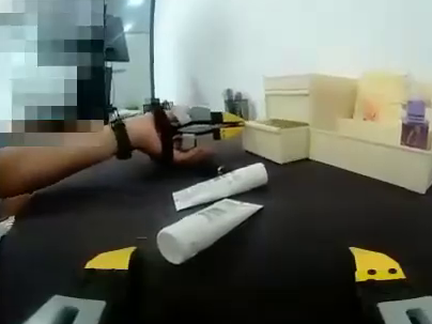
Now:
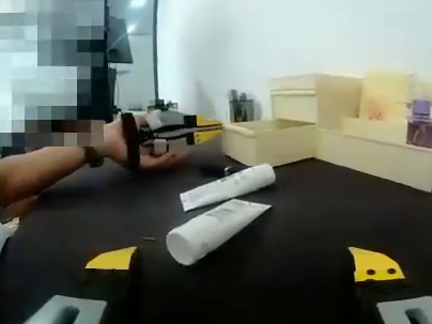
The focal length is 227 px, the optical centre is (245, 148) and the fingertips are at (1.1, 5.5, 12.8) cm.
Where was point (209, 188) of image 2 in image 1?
[201, 188]
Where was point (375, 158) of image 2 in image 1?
[369, 159]
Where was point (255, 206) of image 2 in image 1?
[246, 206]
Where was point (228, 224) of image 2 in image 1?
[218, 223]
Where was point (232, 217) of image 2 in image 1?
[223, 217]
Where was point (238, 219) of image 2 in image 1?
[229, 219]
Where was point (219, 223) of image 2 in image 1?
[209, 223]
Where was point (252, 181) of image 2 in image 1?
[245, 181]
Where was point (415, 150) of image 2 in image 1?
[409, 151]
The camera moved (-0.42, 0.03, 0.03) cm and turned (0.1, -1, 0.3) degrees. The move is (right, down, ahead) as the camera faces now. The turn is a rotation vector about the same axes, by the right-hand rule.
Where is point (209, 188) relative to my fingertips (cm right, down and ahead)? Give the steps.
In image 1: (201, 188)
Lens distortion: small
With the camera's turn undone = (201, 188) rotated by (-0.1, 1, -0.3) degrees = (205, 188)
Shift in x = 205 − 209 = -4 px, too small to triangulate
Depth by eye ≈ 25.6 cm
Right of the camera ≈ -4.2 cm
Down from the camera ≈ 4.7 cm
Offset = (right, down, depth) − fingertips = (-4.2, 4.7, 25.6) − (1.1, 5.5, 12.8) = (-5.3, -0.8, 12.8) cm
Is that point where the fingertips would close? no
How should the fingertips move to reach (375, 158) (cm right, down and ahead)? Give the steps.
In image 1: (369, 159)
Lens distortion: too large to triangulate
Depth by eye ≈ 27.8 cm
Right of the camera ≈ 18.0 cm
Down from the camera ≈ 1.5 cm
Offset = (right, down, depth) − fingertips = (18.0, 1.5, 27.8) − (1.1, 5.5, 12.8) = (16.9, -4.0, 15.0) cm
Is that point where the fingertips would close? no
